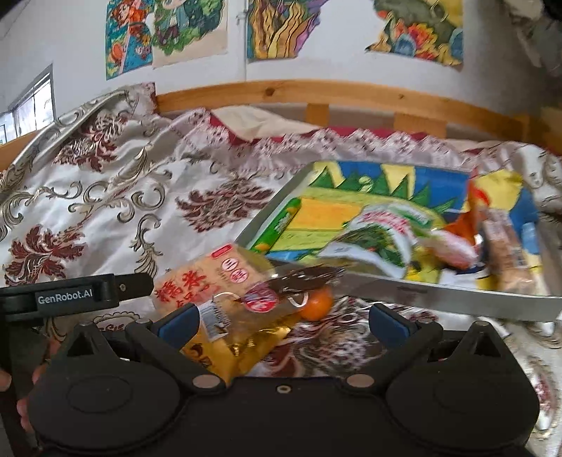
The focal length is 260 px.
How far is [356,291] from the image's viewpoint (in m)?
0.22

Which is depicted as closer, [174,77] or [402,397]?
[402,397]

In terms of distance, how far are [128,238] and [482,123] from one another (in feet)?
2.30

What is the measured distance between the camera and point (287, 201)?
370mm

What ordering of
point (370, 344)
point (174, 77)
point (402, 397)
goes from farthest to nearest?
point (174, 77) → point (370, 344) → point (402, 397)

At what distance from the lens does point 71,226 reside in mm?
311

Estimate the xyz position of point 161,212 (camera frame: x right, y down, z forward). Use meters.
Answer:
(-0.195, -0.047, 0.383)

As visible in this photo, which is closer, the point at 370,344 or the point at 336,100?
the point at 370,344

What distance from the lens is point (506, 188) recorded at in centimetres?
27.9

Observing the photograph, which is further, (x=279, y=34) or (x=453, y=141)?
(x=279, y=34)

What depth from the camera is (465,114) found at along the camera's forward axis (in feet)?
1.35

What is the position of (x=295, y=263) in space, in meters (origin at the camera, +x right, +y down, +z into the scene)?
(0.009, 0.018, 0.224)

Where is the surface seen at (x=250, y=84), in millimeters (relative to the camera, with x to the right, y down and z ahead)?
(-77, -359, 516)

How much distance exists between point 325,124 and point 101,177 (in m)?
0.48

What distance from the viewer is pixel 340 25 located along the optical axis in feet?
1.44

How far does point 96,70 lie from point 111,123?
1.848ft

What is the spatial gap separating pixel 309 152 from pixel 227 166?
17.0cm

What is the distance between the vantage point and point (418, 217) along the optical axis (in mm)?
299

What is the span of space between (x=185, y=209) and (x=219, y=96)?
323 mm

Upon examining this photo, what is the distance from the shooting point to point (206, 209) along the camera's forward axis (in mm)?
406

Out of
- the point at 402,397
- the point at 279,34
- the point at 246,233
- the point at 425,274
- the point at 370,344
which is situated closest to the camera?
the point at 402,397

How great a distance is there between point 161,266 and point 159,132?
1.080 ft

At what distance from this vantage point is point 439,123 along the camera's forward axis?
443 mm
